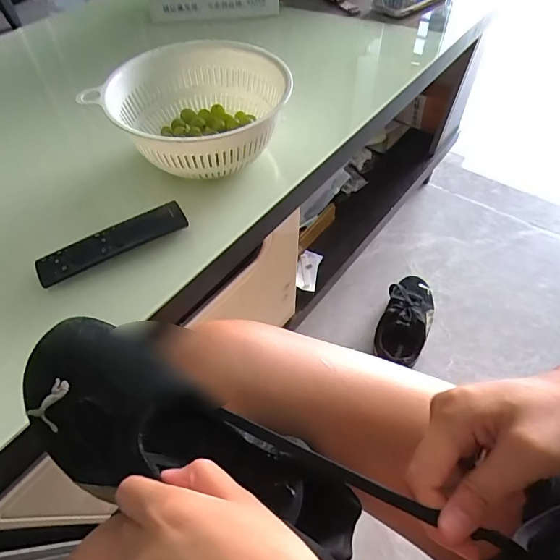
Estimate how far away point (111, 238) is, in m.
0.415
